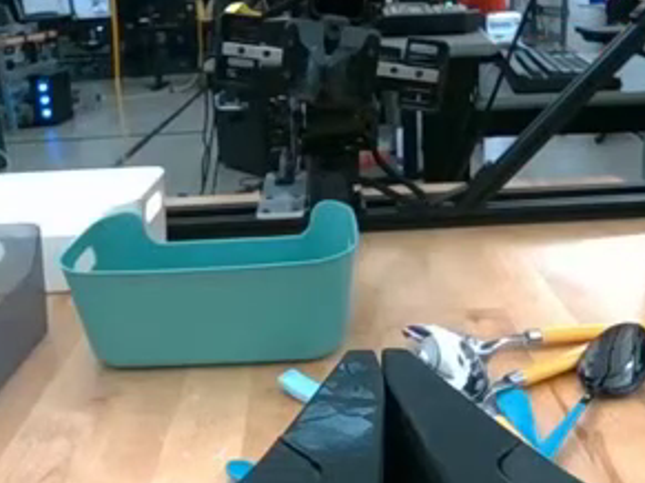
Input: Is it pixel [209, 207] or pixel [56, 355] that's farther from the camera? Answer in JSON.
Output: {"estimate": "pixel [209, 207]"}
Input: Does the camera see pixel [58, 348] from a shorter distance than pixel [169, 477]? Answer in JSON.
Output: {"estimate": false}
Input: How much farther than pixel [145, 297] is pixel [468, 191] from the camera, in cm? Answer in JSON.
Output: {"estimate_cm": 29.6}
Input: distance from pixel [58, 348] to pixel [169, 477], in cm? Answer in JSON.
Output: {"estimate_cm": 18.5}
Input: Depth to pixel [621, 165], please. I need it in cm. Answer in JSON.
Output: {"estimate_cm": 103.5}
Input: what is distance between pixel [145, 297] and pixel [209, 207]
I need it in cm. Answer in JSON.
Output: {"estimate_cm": 36.0}
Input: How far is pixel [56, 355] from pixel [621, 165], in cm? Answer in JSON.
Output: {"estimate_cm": 83.7}
